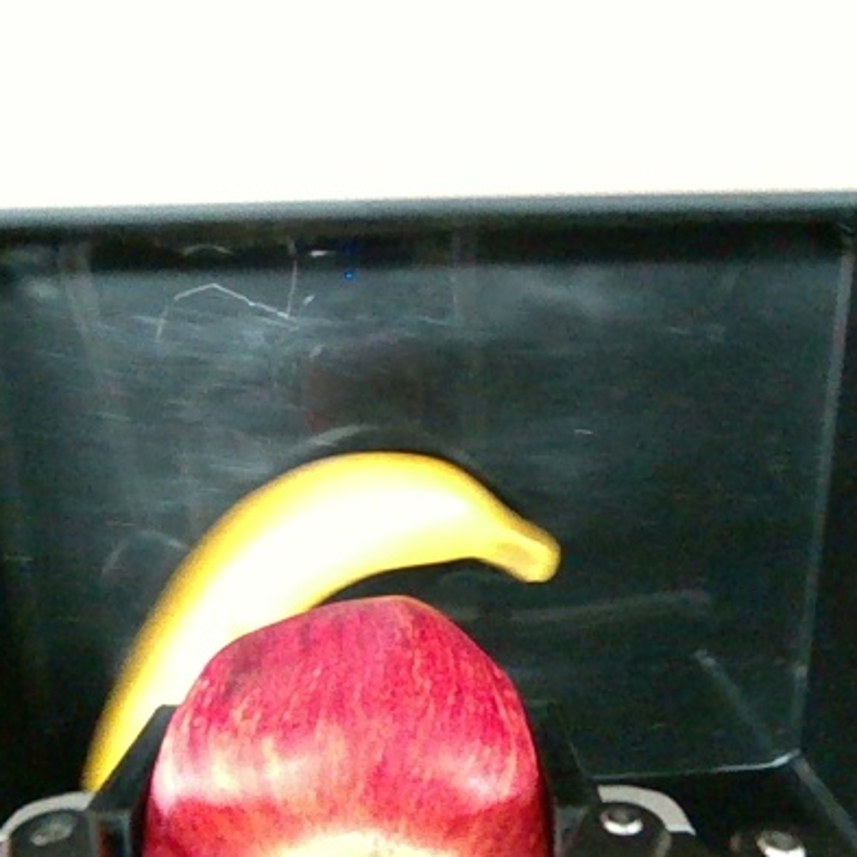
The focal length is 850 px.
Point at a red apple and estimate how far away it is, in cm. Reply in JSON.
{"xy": [347, 762], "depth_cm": 12.0}
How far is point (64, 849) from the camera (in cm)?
11.0
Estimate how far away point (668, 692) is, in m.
0.336
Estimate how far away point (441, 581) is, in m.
0.318
